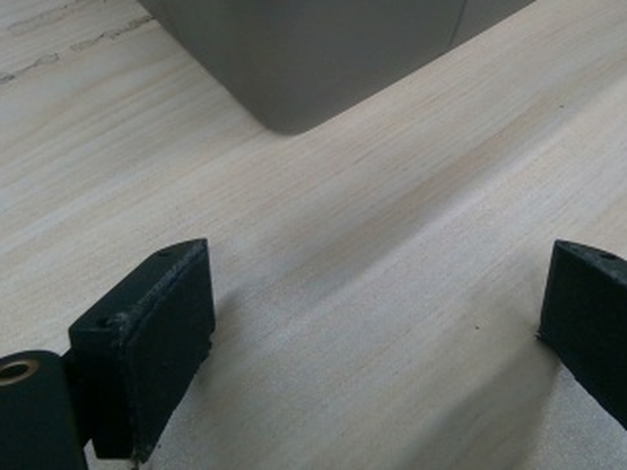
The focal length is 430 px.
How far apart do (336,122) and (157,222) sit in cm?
6.2

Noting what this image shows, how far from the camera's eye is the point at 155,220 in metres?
0.124

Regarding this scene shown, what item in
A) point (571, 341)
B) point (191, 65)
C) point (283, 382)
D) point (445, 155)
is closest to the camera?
point (571, 341)

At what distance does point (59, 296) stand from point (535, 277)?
0.125 meters

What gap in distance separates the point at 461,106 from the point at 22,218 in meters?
0.138

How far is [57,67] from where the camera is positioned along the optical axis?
0.156m

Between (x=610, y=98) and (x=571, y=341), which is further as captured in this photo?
(x=610, y=98)

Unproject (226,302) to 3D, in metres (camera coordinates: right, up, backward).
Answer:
(-0.022, -0.017, -0.111)

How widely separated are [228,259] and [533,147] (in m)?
0.099

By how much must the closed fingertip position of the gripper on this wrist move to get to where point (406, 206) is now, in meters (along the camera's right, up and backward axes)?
(0.010, 0.016, -0.009)

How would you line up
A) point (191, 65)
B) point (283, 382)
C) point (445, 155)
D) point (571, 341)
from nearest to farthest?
point (571, 341), point (283, 382), point (445, 155), point (191, 65)

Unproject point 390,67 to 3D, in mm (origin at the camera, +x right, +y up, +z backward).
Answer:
(25, 53, -134)

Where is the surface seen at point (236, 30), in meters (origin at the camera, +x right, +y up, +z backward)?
(-0.018, 0.049, -0.103)

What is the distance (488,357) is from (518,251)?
1.23 inches

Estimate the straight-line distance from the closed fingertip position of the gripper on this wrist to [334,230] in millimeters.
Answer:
16

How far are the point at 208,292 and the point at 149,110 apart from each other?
0.081m

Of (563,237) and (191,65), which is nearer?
(563,237)

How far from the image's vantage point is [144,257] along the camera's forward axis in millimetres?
118

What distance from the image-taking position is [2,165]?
13.6cm

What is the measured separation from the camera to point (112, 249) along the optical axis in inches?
4.72

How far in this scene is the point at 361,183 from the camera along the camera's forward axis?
12.6 cm

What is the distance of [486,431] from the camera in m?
0.093

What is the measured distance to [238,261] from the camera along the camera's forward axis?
0.381ft

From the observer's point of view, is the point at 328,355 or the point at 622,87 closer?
the point at 328,355

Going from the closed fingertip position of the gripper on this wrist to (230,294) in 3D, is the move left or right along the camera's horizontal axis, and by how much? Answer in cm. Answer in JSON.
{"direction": "left", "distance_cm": 3.8}

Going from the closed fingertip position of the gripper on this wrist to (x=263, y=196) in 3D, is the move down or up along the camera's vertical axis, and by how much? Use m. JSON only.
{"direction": "up", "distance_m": 0.019}

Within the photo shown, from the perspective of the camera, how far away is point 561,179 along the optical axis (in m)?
0.122
